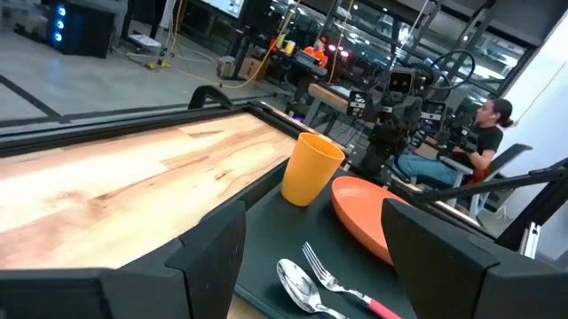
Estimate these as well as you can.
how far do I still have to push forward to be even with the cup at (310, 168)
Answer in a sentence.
Along where the gripper points, the separation between its tips and the cup at (310, 168) is 30.4 centimetres.
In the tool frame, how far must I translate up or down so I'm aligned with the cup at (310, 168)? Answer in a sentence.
The TCP, moving up or down in the gripper's frame to center on the cup at (310, 168), needs to go 9.9 centimetres down.
